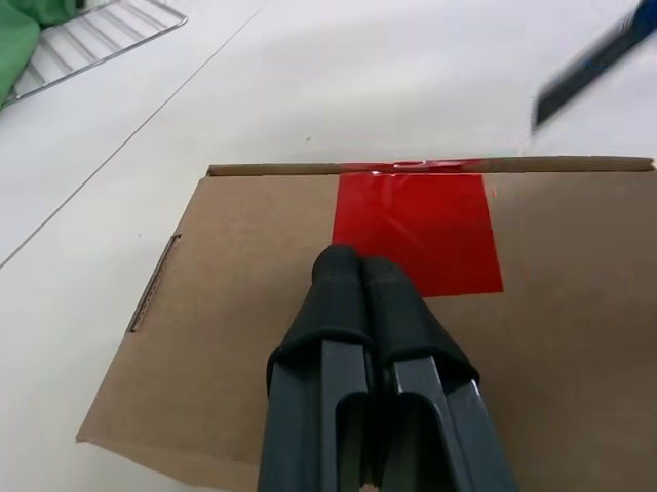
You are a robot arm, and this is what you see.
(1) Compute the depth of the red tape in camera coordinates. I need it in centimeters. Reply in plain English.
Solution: The camera is separated from the red tape by 12cm.
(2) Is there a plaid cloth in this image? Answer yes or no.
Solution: no
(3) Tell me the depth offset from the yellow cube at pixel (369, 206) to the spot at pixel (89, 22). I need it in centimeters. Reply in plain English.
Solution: There isn't a yellow cube in this view.
